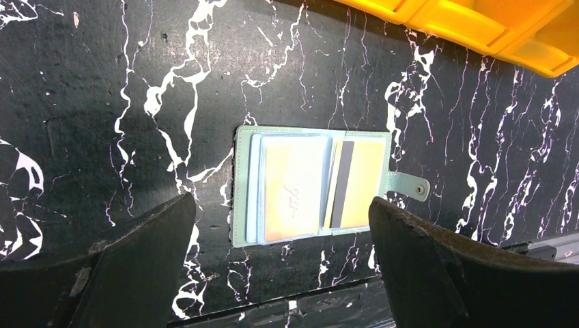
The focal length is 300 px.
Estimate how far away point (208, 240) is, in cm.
24.7
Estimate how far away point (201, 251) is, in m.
0.247
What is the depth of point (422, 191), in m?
0.278
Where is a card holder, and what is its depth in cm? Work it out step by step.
Pixel: (312, 172)
Edges: (233, 186), (429, 186)
Span in pixels = 429 − 233 = 196 px
Actual span ≈ 18.1 cm
Distance from the camera = focal length × actual span ÷ span in pixels = 300 × 18.1 ÷ 196 = 27.7 cm
